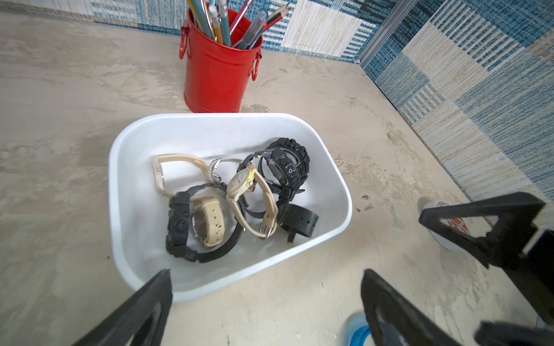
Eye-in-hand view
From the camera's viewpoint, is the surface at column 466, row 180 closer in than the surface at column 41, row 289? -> no
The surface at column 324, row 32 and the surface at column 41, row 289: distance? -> about 678 millimeters
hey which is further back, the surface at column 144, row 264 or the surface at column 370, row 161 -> the surface at column 370, row 161
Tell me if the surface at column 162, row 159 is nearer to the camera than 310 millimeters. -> yes
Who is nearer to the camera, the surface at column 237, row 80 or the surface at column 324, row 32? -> the surface at column 237, row 80
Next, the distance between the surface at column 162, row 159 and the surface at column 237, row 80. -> about 133 millimeters
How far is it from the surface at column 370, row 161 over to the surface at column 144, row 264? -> about 411 millimeters
